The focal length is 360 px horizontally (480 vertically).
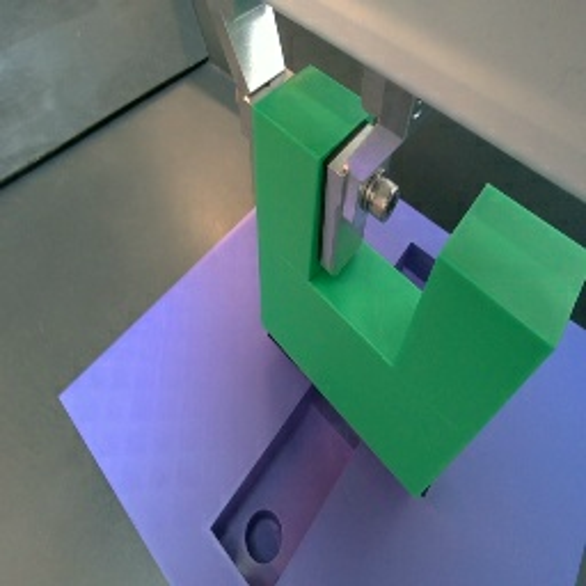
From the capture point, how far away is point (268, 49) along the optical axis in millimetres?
128

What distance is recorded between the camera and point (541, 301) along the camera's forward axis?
86 mm

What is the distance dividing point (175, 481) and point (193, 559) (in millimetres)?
28

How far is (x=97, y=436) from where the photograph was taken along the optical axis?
0.181 meters

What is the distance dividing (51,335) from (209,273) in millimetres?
139

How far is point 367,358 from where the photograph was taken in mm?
137

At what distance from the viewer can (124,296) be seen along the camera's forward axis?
0.287m

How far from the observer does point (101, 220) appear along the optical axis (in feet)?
1.067

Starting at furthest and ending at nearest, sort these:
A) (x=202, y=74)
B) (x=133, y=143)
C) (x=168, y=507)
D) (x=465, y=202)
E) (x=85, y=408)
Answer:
(x=202, y=74) → (x=133, y=143) → (x=465, y=202) → (x=85, y=408) → (x=168, y=507)

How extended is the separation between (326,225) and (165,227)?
0.233 meters

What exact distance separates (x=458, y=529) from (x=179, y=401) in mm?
145

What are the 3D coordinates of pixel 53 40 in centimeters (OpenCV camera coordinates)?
(-24.0, -19.6, 36.6)

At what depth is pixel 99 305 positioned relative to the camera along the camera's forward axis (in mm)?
283

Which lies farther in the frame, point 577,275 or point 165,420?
point 165,420

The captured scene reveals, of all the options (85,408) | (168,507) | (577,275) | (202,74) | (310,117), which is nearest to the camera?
(577,275)

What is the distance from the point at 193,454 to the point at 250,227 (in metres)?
0.119

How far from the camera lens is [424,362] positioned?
4.53 inches

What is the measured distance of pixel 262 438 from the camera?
0.600ft

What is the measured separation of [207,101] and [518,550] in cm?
41.0

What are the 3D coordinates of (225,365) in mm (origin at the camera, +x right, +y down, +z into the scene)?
(-34, 31, 202)

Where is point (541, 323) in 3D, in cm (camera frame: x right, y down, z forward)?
(6.0, 0.5, 8.3)

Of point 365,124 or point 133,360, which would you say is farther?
point 133,360

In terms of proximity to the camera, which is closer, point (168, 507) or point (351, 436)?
point (168, 507)
